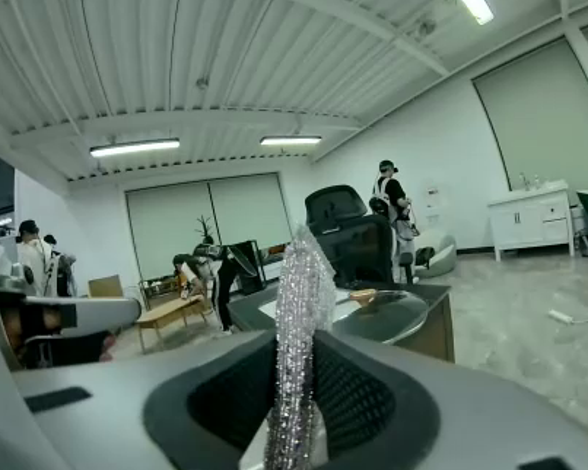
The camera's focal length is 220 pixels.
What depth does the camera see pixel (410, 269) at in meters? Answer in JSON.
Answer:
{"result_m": 1.24}
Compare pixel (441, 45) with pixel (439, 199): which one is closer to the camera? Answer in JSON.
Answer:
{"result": "pixel (441, 45)"}
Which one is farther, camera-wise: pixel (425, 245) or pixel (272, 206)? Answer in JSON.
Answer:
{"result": "pixel (272, 206)"}
